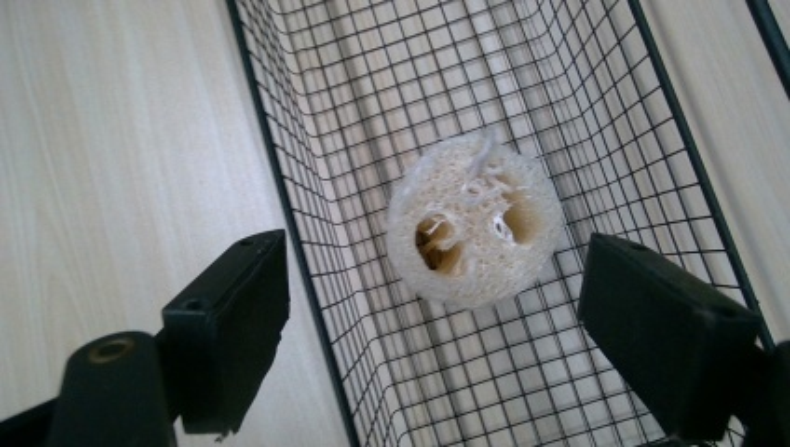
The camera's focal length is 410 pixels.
Operator: How much jaw opening does the loofah sponge seen at [476, 213] require, in cm? Round it. Return JSON.
Robot: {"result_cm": 6}
Operator: distance camera the loofah sponge seen at [476, 213]
Measure in cm. Round it. Return JSON.
Robot: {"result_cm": 14}
